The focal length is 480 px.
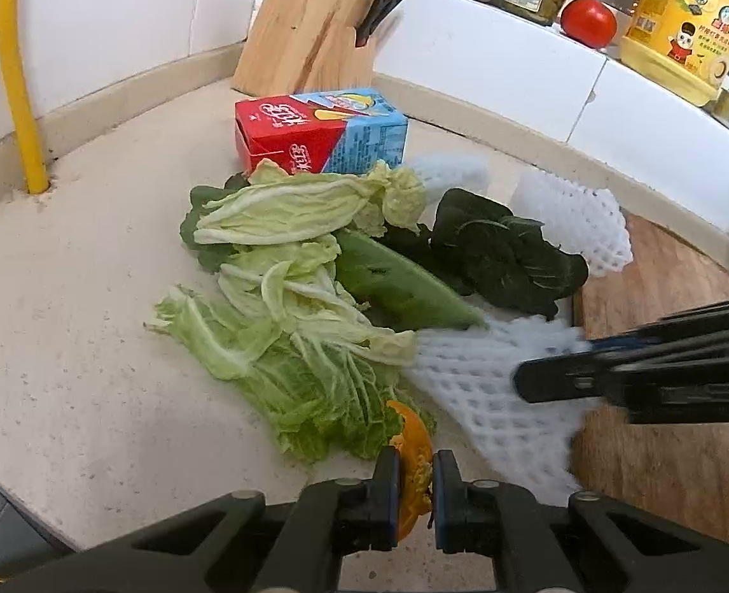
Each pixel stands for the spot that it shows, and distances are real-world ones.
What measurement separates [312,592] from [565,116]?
58.2 cm

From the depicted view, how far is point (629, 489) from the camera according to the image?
19.6 centimetres

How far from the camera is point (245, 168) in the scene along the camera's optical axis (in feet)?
0.975

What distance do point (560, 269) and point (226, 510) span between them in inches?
9.80

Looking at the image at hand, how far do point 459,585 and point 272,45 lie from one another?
52.0cm

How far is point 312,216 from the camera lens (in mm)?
249

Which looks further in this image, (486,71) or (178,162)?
(486,71)

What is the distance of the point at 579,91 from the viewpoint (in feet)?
1.605

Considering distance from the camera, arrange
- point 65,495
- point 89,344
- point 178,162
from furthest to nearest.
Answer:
point 178,162, point 89,344, point 65,495

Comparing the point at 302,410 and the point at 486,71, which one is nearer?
the point at 302,410

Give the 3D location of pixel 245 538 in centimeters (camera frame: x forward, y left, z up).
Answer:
(7.9, 2.3, -4.5)

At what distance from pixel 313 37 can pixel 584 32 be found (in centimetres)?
31.4

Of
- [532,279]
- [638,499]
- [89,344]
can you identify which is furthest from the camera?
[532,279]

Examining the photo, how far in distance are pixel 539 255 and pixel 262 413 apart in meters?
0.185

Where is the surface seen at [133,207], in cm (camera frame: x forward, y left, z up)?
(31.6, 17.0, 6.8)

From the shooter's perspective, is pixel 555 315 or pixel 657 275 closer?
pixel 555 315

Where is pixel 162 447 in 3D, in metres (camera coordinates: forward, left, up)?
(0.191, 0.092, -0.064)

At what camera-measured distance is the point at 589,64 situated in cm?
46.6

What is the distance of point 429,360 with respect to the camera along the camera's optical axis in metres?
0.240

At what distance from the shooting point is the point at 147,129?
1.352 feet

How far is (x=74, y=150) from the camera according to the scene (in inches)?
14.34

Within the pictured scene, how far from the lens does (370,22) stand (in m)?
0.439

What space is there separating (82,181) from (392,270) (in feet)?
0.881
